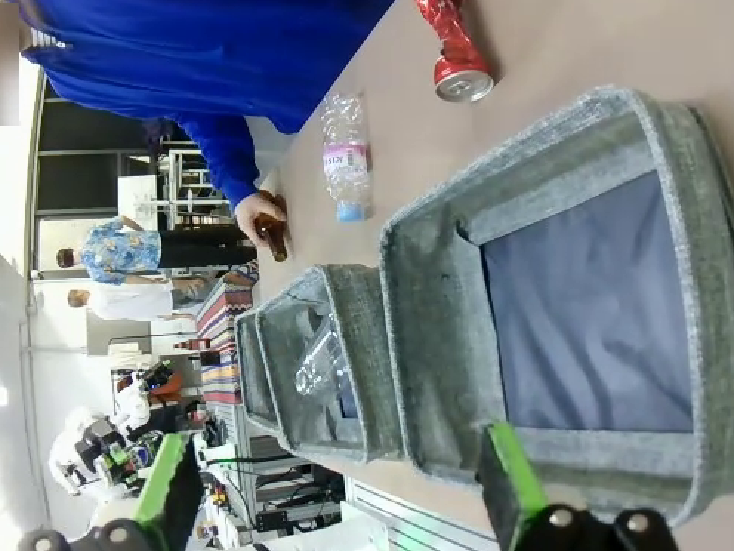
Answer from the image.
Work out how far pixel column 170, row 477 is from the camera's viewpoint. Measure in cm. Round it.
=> 12
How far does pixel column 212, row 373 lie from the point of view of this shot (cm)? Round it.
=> 267
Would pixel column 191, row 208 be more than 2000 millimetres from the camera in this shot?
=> yes
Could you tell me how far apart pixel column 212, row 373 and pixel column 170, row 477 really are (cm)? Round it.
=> 270
